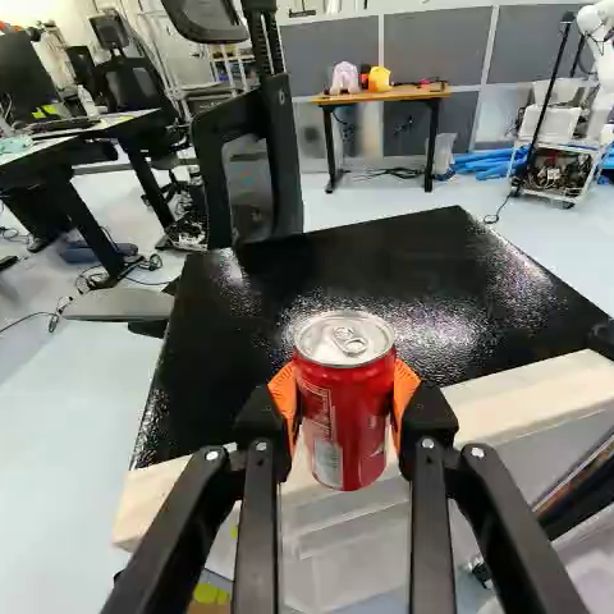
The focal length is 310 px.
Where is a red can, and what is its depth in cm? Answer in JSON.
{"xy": [346, 348], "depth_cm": 15.8}
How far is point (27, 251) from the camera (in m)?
2.32
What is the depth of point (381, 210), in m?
2.44
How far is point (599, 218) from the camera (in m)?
2.12
